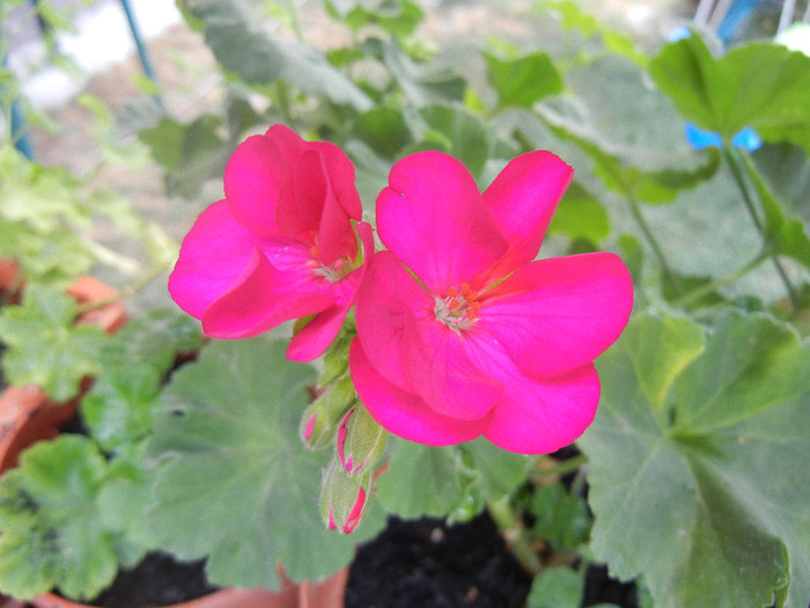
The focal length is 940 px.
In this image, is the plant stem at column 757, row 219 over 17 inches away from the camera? No.
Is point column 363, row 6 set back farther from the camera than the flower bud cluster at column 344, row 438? Yes.
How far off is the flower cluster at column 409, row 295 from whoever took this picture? 13.3 centimeters.
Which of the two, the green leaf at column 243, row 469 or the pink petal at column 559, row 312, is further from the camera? The green leaf.
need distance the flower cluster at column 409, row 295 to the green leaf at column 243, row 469 8.9 centimeters.
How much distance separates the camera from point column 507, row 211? 13.7 centimeters.
